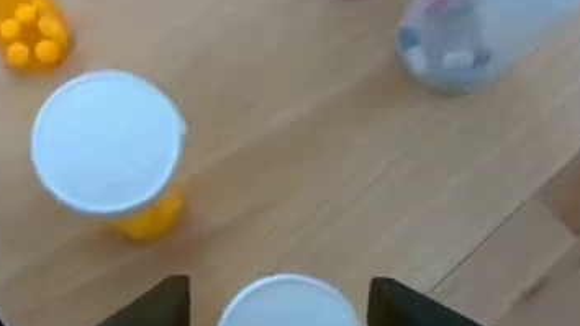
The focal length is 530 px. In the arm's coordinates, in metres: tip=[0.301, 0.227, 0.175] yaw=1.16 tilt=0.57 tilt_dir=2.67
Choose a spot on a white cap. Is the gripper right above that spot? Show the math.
White cap: at (108, 125)
Where the gripper would land: (290, 303)
Error right in the picture: about -0.035 m
Error up in the picture: about 0.030 m
Picture right, in the arm's axes = (cos(yaw), sin(yaw)) = (cos(1.16), sin(1.16)) = (0.399, 0.917)
Picture up, in the arm's axes = (-sin(yaw), cos(yaw)) = (-0.917, 0.399)
Move = error right * picture right + error up * picture up = -0.035 * (0.399, 0.917) + 0.030 * (-0.917, 0.399) = (-0.041, -0.020) m
New position = tip + move = (0.301, 0.227) + (-0.041, -0.020) = (0.260, 0.207) m
Length of the move = sqrt((-0.041)^2 + (-0.020)^2) = 0.046 m
Lined up (within 0.02 m)? 0.046 >= 0.02, so no
